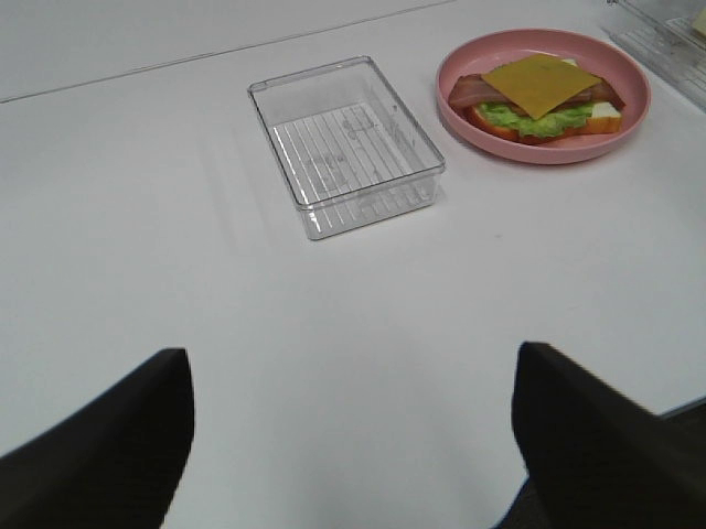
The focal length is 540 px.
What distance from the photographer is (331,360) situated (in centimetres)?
39.7

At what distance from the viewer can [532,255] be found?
0.452m

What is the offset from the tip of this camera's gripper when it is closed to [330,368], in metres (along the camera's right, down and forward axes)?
(-0.015, 0.061, 0.272)

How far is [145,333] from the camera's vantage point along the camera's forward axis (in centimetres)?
42.1

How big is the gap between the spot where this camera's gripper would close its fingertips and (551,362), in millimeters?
42

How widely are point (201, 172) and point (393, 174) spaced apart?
0.190 metres

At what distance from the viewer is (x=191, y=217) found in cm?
50.0

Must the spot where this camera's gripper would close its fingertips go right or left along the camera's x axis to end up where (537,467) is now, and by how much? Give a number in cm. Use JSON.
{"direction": "right", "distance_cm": 3.7}

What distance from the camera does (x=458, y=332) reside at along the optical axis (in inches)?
16.04

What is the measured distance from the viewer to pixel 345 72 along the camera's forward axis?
1.876 feet

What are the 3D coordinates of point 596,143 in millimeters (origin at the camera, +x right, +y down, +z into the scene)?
(222, -87, 496)

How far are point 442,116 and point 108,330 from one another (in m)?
0.384

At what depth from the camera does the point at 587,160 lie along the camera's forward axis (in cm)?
52.3

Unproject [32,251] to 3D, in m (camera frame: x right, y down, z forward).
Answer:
(-0.279, 0.010, 0.482)

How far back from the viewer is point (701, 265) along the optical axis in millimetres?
437

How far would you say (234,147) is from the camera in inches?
22.17

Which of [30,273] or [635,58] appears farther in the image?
[635,58]

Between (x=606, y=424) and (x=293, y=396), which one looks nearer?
(x=606, y=424)

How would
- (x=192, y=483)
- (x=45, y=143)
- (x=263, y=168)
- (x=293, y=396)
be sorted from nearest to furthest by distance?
(x=192, y=483), (x=293, y=396), (x=263, y=168), (x=45, y=143)

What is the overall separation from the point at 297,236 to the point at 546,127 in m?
0.258

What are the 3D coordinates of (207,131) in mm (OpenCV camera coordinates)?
(-152, -116, 582)

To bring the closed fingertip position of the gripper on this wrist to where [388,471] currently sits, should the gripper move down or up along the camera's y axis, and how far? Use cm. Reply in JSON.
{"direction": "down", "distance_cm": 11.4}

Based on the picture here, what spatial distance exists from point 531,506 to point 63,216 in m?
0.453

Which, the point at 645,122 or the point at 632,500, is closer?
the point at 632,500

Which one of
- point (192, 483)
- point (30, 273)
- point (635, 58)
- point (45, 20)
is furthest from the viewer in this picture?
point (45, 20)

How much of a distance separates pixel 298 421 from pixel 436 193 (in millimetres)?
244

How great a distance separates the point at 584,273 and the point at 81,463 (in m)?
0.425
